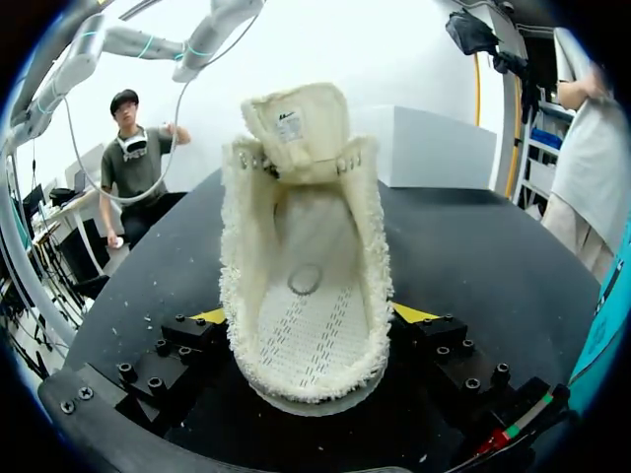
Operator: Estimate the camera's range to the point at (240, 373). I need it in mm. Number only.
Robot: 85
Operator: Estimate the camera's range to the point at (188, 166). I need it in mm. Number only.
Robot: 1322
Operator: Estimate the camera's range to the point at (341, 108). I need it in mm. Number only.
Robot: 138
